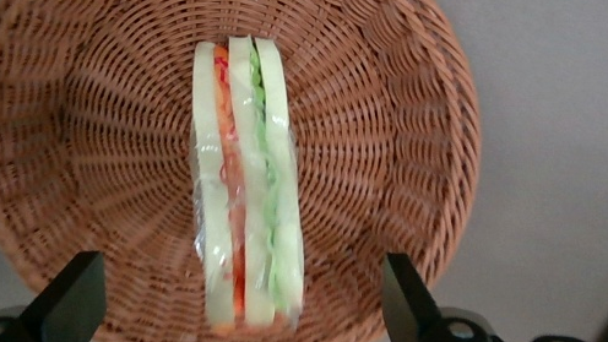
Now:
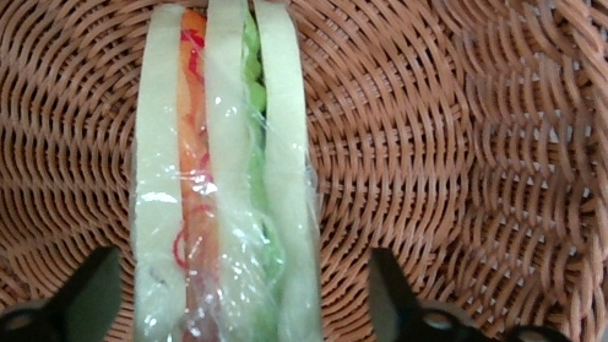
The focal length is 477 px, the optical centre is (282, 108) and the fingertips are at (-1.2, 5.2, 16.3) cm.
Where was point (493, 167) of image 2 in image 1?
[406, 133]
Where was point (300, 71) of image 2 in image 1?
[284, 79]
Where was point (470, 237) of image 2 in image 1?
[396, 180]
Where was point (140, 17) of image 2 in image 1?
[185, 49]
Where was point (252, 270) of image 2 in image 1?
[262, 181]
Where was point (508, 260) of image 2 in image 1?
[416, 190]
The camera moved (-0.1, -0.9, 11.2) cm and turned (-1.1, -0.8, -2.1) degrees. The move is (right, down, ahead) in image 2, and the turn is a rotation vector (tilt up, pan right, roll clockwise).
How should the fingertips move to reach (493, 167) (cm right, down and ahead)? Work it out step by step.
Match in image 1: (406, 133)
Lens distortion: small
Without the rotation = (406, 133) rotated by (1.1, 0.8, 2.1) degrees = (412, 129)
Shift in x = 412 − 493 = -81 px
Pixels from centre = 412 − 282 = 130 px
Depth = (focal length × move right − pixels from centre × move ahead) ÷ shift = (477 × (-0.1) − 130 × 11.2) ÷ (-81) = (-47.7 − 1456) ÷ (-81) = -1503.7 ÷ (-81) = 18.6 cm
Right of the camera = (x − centre x) × depth ÷ focal length = (493 − 282) × 18.6 ÷ 477 = 8.2 cm
Down from the camera = (y − centre y) × depth ÷ focal length = (167 − 108) × 18.6 ÷ 477 = 2.3 cm
Offset = (right, down, depth) − fingertips = (8.2, 2.3, 18.6) − (-1.2, 5.2, 16.3) = (9.4, -2.9, 2.3) cm
Between the fingers? no
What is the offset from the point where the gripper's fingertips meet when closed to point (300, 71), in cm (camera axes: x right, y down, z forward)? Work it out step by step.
Match in image 1: (284, 79)
Lens distortion: small
Without the rotation = (284, 79) rotated by (1.1, 0.8, 2.1) degrees = (292, 70)
Shift in x = 292 − 300 = -8 px, too small to triangulate
Depth ≈ 14.7 cm
Right of the camera = (x − centre x) × depth ÷ focal length = (300 − 282) × 14.7 ÷ 477 = 0.6 cm
Down from the camera = (y − centre y) × depth ÷ focal length = (71 − 108) × 14.7 ÷ 477 = -1.1 cm
Offset = (right, down, depth) − fingertips = (0.6, -1.1, 14.7) − (-1.2, 5.2, 16.3) = (1.8, -6.3, -1.6) cm
Between the fingers? no
